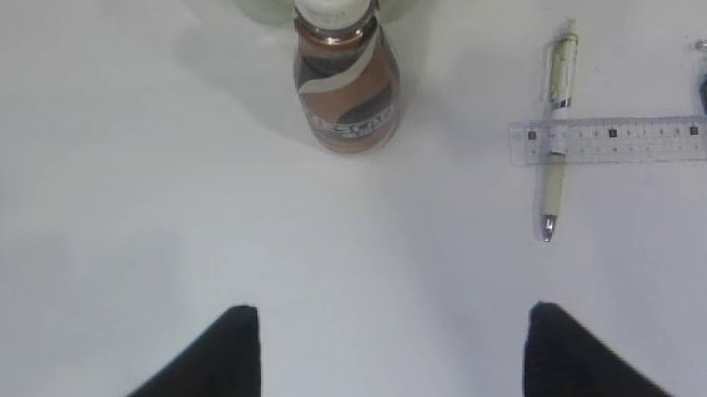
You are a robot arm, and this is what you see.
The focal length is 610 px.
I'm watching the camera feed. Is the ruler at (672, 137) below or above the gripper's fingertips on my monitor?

In the photo, the ruler at (672, 137) is above the gripper's fingertips.

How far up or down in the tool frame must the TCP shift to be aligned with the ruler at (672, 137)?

The up/down move of the end effector in its own frame that lines it up with the ruler at (672, 137) is 1.5 in down.

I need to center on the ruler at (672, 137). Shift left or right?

Horizontally, the ruler at (672, 137) is offset from the gripper to the right.

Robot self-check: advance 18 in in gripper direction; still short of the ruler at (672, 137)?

no

